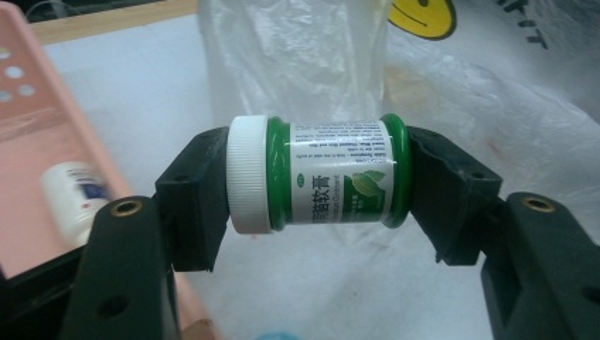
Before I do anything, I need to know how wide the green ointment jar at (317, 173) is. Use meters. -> 0.029 meters or so.
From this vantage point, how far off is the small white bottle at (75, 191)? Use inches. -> The camera is 7.1 inches from the small white bottle at (75, 191).
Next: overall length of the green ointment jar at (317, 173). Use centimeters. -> I make the green ointment jar at (317, 173) about 5.1 centimeters.
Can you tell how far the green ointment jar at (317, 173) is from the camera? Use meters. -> About 0.084 meters.
